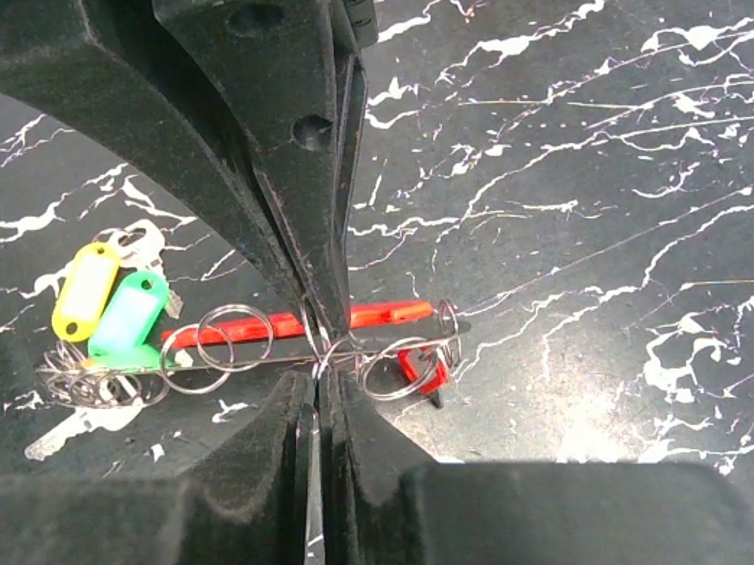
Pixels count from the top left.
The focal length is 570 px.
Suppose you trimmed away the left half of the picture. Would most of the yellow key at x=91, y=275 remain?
no
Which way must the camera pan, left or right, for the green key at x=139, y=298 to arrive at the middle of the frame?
left
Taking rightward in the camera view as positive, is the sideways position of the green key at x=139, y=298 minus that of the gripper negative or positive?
negative
